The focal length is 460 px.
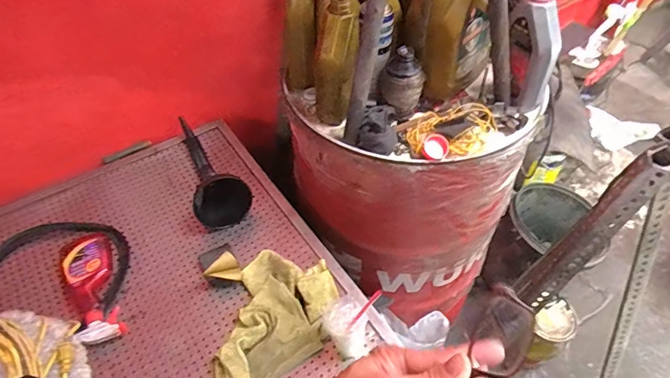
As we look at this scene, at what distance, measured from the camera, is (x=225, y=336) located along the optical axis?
2.860ft

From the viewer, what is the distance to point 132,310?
0.90 m

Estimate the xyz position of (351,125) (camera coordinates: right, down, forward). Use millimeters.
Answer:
(31, -122, 878)

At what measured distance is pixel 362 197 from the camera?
0.94 meters

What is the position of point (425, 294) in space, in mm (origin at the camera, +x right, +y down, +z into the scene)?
(235, 274, 1194)

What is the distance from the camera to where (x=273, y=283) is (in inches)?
35.23

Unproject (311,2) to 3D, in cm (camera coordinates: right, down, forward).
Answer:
(-4.5, -34.7, 85.3)

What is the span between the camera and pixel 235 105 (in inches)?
49.15

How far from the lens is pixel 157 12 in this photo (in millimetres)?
1045

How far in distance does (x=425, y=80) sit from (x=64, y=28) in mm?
772

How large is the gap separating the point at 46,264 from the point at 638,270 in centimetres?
113.2

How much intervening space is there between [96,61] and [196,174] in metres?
0.34

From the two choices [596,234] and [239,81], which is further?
[239,81]

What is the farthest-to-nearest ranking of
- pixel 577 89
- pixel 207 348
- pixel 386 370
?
pixel 577 89 > pixel 207 348 > pixel 386 370

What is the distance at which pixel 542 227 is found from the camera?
1603mm

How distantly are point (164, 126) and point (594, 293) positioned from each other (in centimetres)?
140.5

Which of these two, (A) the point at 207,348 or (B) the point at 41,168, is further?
(B) the point at 41,168

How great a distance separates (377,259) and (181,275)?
0.44 m

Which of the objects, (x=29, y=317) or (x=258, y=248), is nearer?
(x=29, y=317)

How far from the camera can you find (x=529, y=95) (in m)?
0.90

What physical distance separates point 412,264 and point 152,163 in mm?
683

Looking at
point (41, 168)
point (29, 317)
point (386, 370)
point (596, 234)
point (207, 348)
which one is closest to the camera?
point (386, 370)

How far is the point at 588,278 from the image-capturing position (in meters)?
1.50
